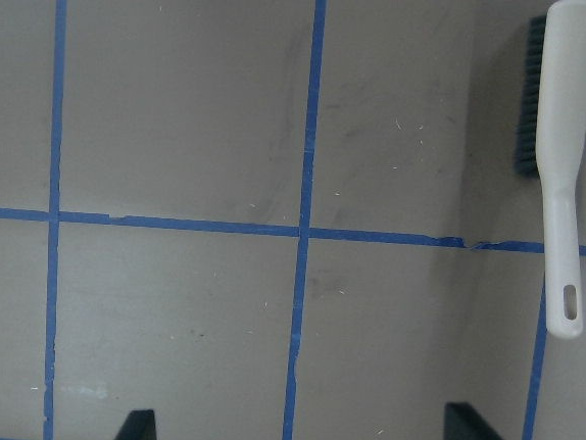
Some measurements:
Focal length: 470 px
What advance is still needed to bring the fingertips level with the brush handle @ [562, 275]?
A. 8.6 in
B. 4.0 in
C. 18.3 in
A. 8.6 in

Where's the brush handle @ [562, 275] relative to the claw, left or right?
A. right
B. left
A. right

